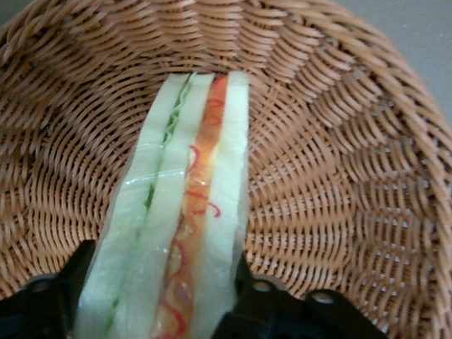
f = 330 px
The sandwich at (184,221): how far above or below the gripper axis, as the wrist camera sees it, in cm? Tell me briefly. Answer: Go 3.1 cm up.
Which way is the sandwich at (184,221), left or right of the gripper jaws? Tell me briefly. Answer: Right, I think.
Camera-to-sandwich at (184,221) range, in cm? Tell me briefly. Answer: Around 12.5 cm.
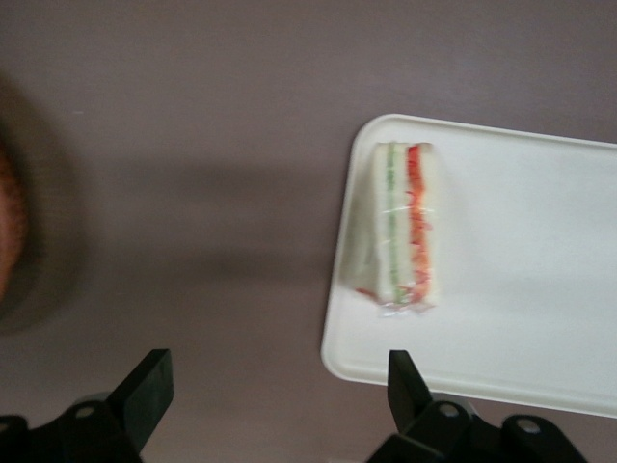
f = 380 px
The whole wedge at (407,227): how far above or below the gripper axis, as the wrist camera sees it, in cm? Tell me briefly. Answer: Go 3.8 cm up.
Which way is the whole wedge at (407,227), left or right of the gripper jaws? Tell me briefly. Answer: Right, I think.
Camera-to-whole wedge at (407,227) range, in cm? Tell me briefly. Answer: Around 29.0 cm.
